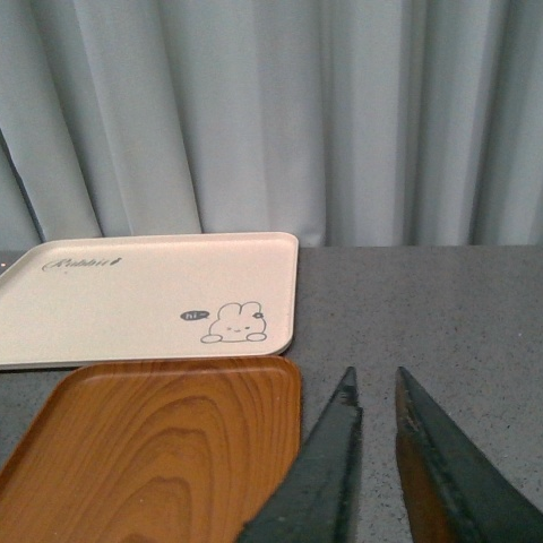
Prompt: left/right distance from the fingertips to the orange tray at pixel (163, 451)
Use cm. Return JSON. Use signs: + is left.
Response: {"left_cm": 13.9}

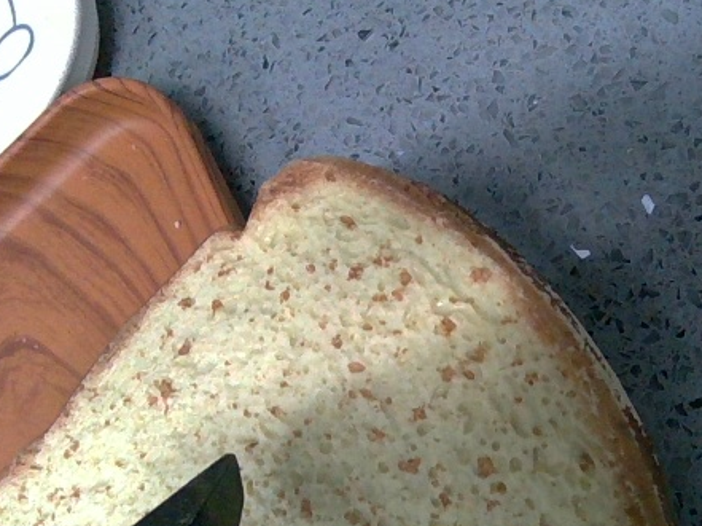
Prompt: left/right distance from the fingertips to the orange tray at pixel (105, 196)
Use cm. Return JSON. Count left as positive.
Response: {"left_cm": 9.7}

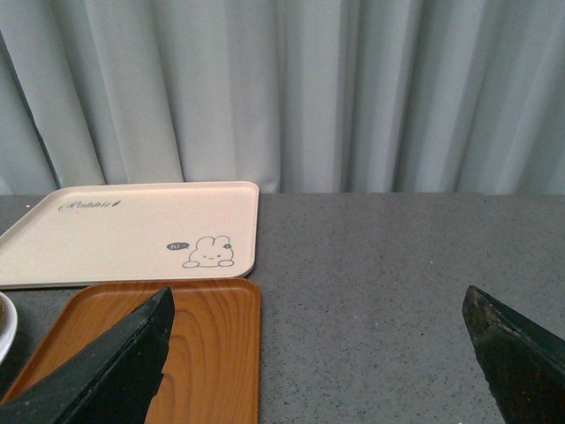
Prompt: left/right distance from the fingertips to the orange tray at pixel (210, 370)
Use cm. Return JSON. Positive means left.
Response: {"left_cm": 7.8}

